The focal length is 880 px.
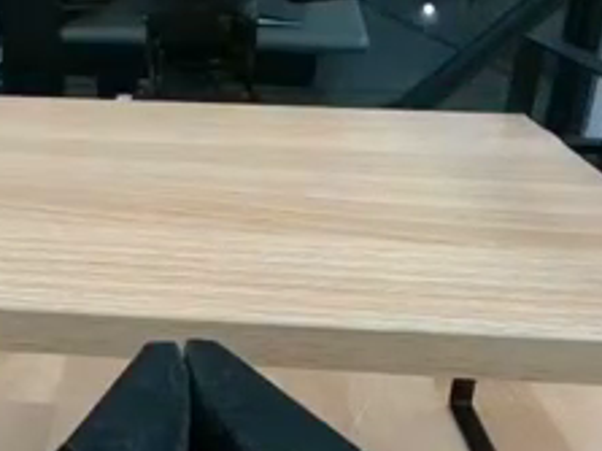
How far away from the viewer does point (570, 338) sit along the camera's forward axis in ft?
0.702

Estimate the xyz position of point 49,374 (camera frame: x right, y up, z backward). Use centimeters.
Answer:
(-14.0, -8.3, -47.2)

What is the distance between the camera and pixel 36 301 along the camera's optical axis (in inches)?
7.93

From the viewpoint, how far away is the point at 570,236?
0.286m

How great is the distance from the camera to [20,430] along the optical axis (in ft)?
1.362

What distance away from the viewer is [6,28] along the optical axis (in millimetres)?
1072

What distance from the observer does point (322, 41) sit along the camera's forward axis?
1.062m

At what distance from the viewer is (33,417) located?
1.403ft

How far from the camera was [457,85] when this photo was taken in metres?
0.788

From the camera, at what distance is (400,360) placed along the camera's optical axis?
0.693 ft

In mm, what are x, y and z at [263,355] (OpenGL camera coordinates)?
(-10, -30, -207)

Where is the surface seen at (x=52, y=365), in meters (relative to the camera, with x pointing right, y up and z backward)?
(-0.141, -0.080, -0.483)
